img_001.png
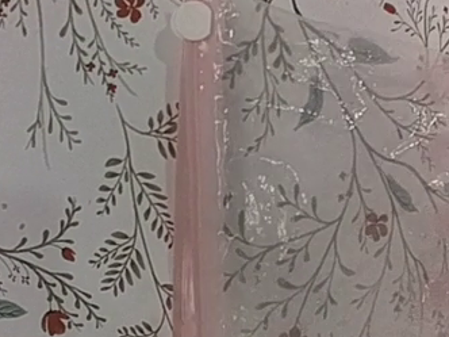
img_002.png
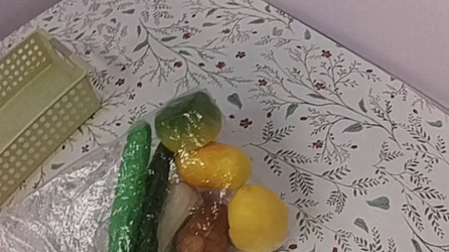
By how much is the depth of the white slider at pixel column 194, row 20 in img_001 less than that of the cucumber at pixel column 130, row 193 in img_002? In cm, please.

13.7 centimetres

